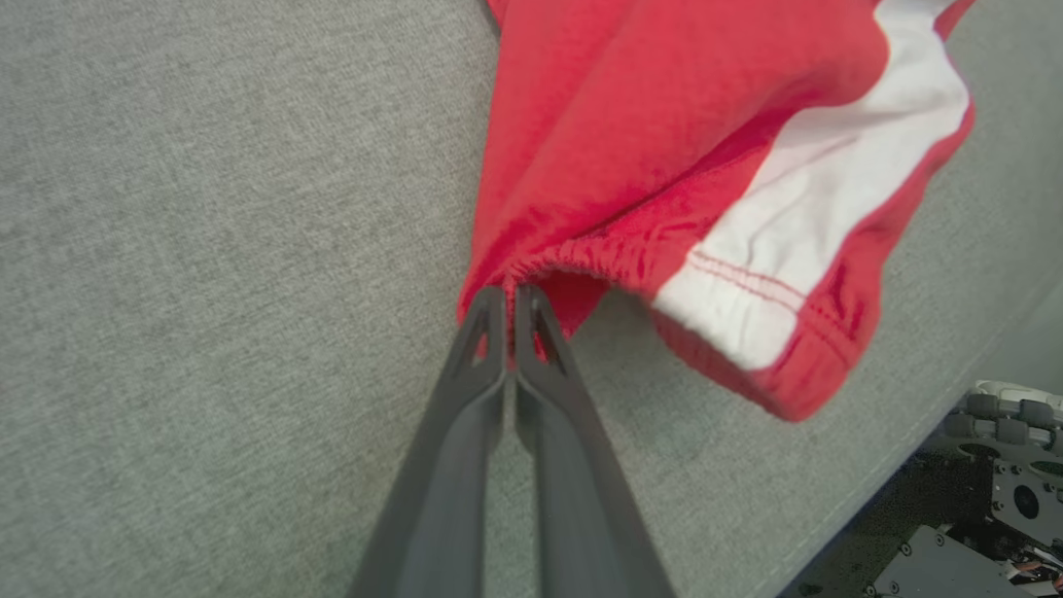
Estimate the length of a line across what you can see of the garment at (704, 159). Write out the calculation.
Actual span ≈ 9.9 cm
Edges: (486, 149), (932, 171)
Span in the image = sqrt((932 - 486)^2 + (171 - 149)^2) = 447 px
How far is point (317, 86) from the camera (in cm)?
14.3
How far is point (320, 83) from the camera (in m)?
0.143
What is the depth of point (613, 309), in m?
0.141
